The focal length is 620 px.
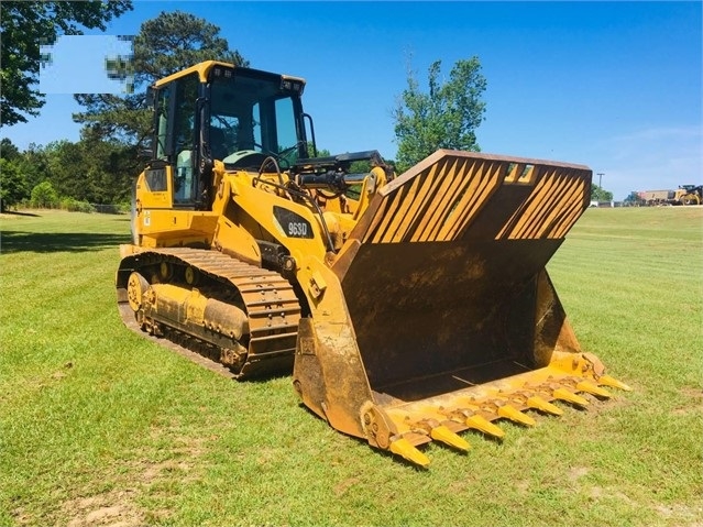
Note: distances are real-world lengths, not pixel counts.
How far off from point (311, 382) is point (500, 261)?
219cm

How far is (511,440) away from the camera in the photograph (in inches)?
174

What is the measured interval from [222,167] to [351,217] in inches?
76.2

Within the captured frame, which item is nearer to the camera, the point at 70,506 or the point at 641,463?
the point at 70,506

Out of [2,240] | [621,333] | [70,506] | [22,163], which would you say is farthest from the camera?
[22,163]

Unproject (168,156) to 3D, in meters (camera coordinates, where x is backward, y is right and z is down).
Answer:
(-7.46, -2.21, -1.29)

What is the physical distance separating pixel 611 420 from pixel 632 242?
1008 inches

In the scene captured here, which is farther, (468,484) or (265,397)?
(265,397)

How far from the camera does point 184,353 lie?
6391 mm

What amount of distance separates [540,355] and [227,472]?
3.52m

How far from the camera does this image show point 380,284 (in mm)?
5074

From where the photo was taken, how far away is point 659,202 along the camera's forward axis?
76.1 meters

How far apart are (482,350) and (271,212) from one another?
2496mm

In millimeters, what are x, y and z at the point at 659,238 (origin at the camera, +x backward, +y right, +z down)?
(-30922, 15431, -1268)

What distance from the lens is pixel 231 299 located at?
5.99m

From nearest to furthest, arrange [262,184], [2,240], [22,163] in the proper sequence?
[262,184], [2,240], [22,163]

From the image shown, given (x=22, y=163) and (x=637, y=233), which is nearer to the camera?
(x=637, y=233)

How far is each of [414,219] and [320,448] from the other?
1806 millimetres

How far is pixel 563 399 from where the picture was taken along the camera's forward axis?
5.20m

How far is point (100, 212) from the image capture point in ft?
190

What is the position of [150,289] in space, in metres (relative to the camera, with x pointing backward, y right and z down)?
(-7.27, -2.37, 0.31)

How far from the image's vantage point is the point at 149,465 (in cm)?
390

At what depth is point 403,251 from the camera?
4895 mm
